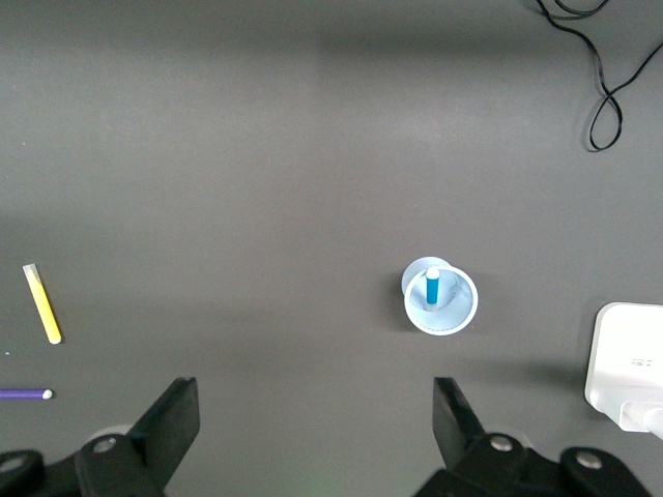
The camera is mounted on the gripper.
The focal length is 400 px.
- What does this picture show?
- It shows a robot gripper's view of a grey surface with a small cup, a few colourful marker-like sticks, a black cord and a white device.
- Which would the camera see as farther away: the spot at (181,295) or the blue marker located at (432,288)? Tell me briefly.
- the spot at (181,295)
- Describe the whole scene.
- A plain grey surface is seen from above, with a pale cup holding a blue stick-like item right of centre and a yellow and a purple stick-like item lying near the left edge. A black cord loops in the top right corner, and a white device with rounded corners sits at the right edge. Two dark gripper fingers reach in from the bottom.
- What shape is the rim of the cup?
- The rim of the cup is round.
